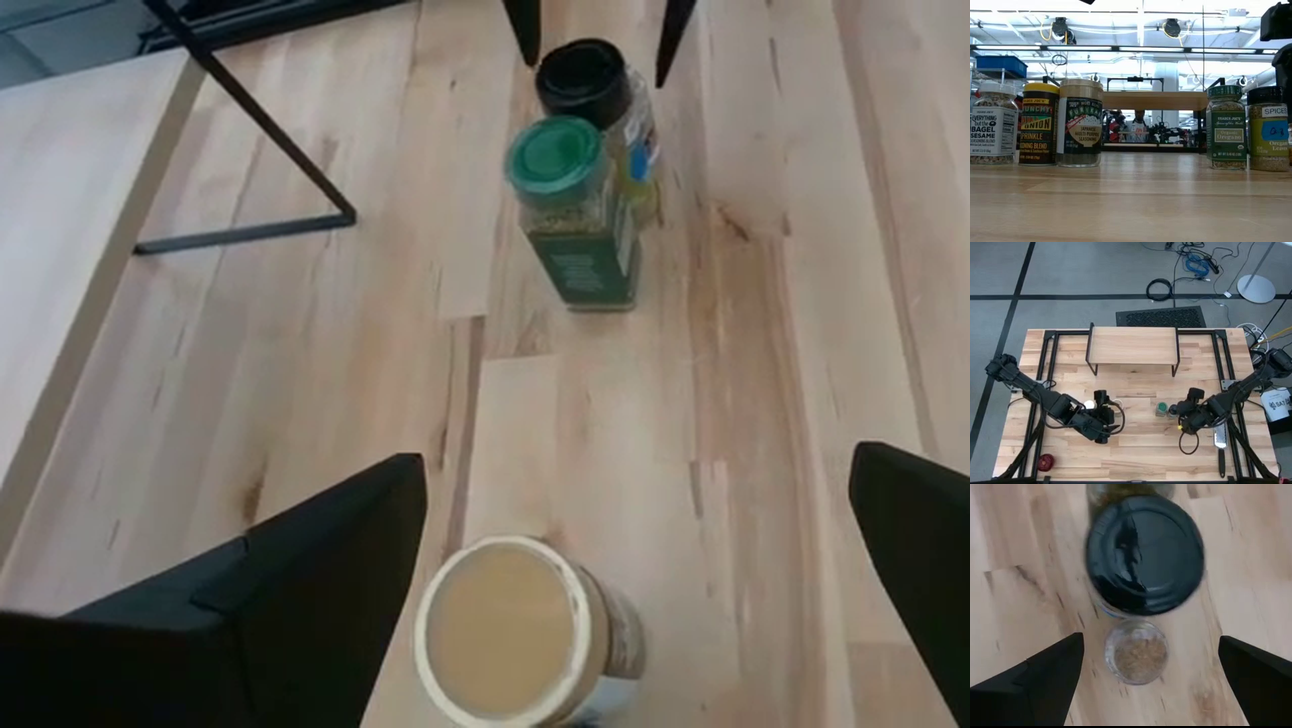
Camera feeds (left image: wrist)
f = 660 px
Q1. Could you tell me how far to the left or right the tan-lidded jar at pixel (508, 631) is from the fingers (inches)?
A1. It's 1.3 inches to the left.

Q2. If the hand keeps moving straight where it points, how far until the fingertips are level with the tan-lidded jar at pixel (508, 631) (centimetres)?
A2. About 6.5 centimetres.

